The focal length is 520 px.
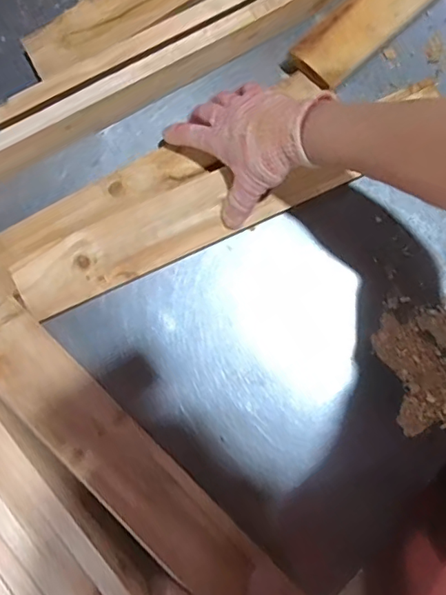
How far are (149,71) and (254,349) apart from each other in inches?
12.53

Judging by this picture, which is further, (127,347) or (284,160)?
(127,347)

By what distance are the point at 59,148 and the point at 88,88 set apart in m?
0.07

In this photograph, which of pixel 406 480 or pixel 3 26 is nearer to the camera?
pixel 406 480

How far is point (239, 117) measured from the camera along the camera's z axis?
488mm

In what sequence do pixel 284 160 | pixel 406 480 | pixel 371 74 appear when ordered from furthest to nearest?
pixel 371 74, pixel 406 480, pixel 284 160

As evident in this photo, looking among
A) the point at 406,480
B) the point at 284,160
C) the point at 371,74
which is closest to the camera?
the point at 284,160

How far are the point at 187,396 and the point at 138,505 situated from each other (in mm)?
110

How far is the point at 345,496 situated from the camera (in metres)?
0.54

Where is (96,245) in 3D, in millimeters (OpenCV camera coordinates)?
(-128, -54, 537)

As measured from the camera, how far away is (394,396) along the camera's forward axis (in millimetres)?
549

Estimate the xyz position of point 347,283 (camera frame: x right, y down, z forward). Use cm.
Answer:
(13.7, -1.7, 56.6)

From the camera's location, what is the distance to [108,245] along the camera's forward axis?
1.771 ft

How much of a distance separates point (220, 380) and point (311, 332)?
10.9 cm

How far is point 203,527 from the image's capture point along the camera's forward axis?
0.51 m

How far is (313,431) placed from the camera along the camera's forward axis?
550 mm

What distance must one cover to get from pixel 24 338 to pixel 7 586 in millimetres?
209

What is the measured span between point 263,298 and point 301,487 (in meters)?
0.20

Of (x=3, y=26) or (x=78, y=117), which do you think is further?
(x=3, y=26)

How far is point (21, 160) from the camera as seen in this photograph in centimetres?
56.1

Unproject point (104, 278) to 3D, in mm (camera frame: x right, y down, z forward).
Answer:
(-122, -21, 549)

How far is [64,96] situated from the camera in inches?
21.21

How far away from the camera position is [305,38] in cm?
55.1
